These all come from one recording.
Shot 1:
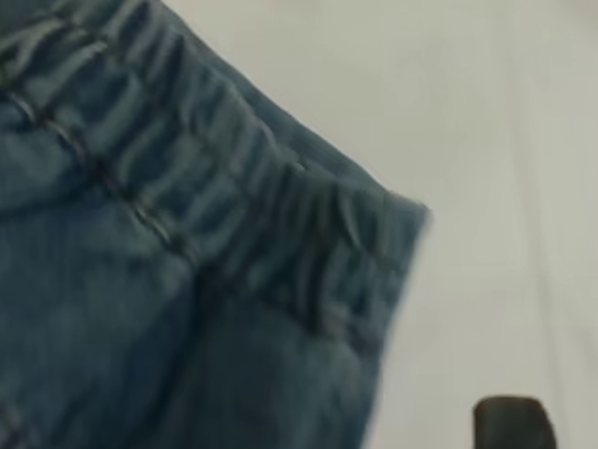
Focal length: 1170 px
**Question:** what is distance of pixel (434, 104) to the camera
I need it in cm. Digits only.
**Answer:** 44.5

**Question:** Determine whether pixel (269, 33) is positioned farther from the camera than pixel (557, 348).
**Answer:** no

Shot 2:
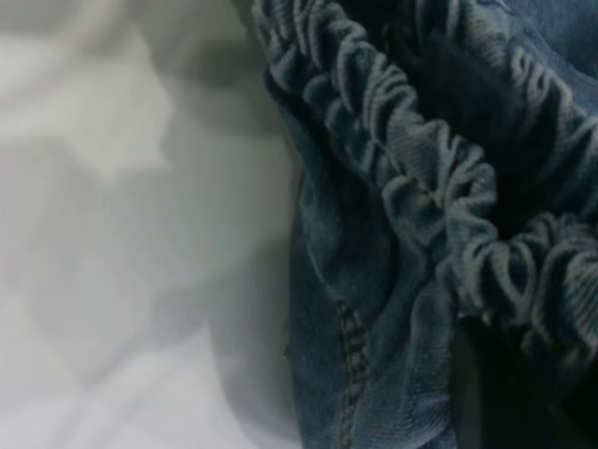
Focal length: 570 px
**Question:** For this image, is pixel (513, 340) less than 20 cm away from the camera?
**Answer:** yes

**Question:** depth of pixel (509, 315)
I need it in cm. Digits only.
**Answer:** 11.6

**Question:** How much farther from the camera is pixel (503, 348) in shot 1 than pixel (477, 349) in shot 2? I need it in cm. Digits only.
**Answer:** 33.9

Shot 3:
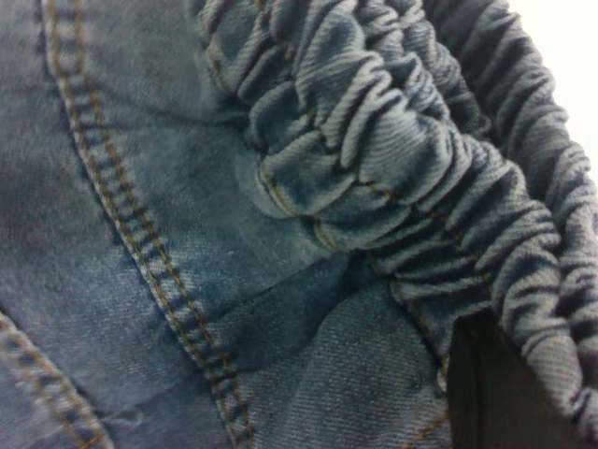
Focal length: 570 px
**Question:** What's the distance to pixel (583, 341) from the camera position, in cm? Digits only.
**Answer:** 10.9

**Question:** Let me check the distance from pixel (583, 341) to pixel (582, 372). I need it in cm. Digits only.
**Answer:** 1.0

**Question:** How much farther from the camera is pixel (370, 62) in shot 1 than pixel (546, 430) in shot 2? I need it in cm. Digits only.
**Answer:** 34.5

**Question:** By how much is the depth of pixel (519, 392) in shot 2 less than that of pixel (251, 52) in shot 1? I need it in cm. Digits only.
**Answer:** 30.1

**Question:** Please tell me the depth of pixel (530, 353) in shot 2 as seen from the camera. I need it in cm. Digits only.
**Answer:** 11.2

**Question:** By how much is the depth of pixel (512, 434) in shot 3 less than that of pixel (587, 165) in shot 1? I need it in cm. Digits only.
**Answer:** 41.1

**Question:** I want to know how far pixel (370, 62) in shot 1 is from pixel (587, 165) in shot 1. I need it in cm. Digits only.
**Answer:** 12.1

